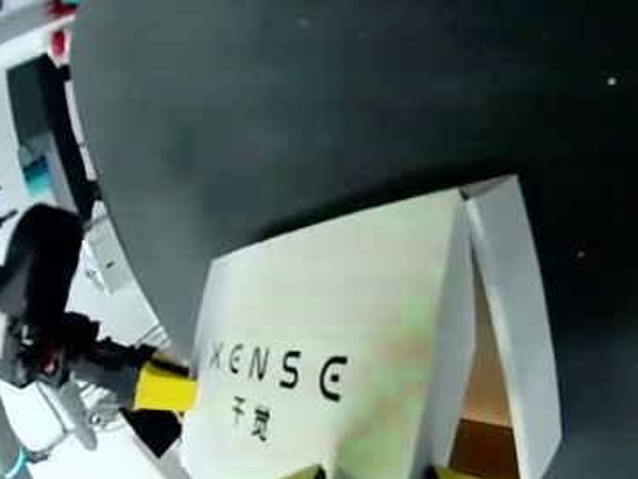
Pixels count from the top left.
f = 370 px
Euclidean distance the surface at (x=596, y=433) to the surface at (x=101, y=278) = 288 cm.
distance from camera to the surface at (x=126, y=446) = 251 cm.
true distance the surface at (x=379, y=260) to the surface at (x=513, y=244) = 5 cm.
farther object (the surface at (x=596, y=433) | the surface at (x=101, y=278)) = The surface at (x=101, y=278).
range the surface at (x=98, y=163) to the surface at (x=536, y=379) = 72 cm.
